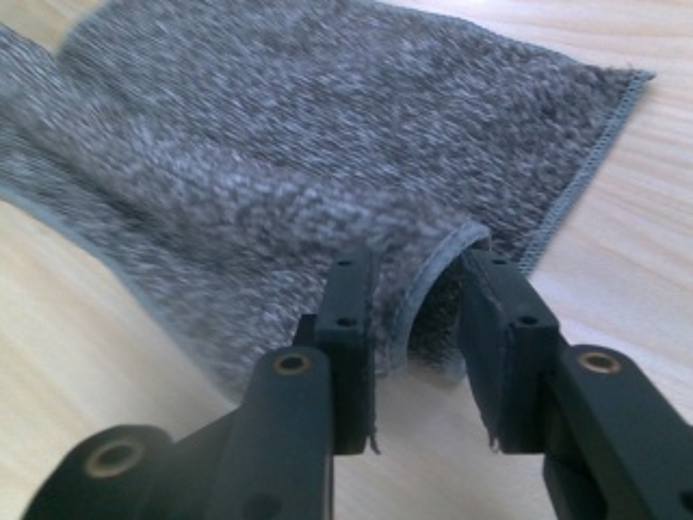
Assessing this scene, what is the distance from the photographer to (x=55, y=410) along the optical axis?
7.09 inches

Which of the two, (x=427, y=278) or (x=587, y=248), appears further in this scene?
(x=587, y=248)

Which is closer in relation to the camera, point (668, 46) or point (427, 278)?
point (427, 278)

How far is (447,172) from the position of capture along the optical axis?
0.590ft

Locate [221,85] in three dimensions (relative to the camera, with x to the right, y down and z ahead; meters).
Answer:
(-0.059, -0.083, 0.229)

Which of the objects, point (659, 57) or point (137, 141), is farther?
point (137, 141)

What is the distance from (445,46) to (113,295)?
0.570 feet

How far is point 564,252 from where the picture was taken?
0.16m

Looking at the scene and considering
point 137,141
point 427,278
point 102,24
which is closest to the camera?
point 427,278

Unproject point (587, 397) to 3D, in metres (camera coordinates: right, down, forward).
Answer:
(0.032, 0.018, 0.059)

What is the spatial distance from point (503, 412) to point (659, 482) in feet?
0.10

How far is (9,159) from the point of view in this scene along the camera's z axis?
0.810ft

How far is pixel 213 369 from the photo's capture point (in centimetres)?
16.9

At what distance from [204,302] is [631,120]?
176 mm

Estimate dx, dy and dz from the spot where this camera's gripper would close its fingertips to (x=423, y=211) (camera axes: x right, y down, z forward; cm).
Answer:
(0.6, -2.1, 2.5)

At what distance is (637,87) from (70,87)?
0.26 meters

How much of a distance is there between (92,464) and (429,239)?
87 mm

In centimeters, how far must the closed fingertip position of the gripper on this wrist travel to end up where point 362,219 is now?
3.9

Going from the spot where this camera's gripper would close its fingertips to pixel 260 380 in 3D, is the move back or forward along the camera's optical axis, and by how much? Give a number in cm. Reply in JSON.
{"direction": "back", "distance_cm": 4.5}

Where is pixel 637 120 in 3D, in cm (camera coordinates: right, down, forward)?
(11.1, -5.3, 17.1)

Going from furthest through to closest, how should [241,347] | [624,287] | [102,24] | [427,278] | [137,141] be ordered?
1. [102,24]
2. [137,141]
3. [241,347]
4. [624,287]
5. [427,278]

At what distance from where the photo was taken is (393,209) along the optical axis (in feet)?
0.46

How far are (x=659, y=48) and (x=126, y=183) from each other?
0.747ft

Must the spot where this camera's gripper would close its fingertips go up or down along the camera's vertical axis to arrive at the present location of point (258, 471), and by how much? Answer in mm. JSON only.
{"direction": "down", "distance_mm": 17}

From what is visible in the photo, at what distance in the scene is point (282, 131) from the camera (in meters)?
0.21

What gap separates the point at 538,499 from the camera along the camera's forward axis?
0.424 ft

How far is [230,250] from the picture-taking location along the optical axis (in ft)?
0.60
